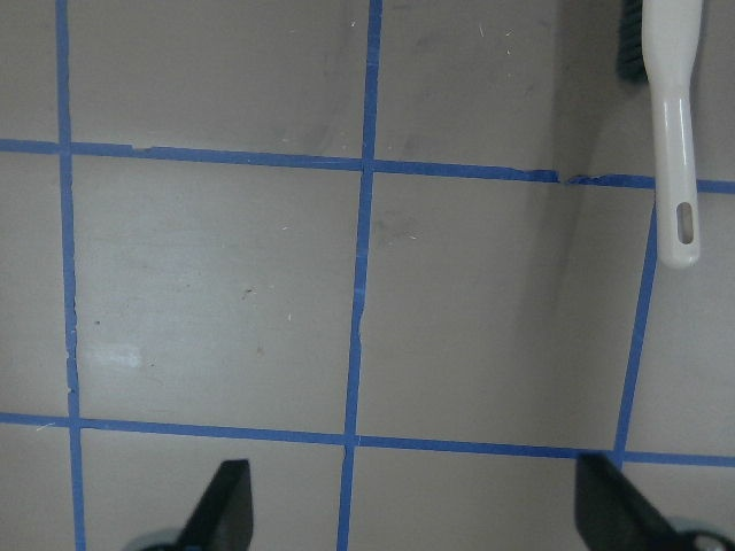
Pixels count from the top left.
The Euclidean distance from the gripper fingertips to the glossy cream brush handle at (672, 22) is 352 mm.
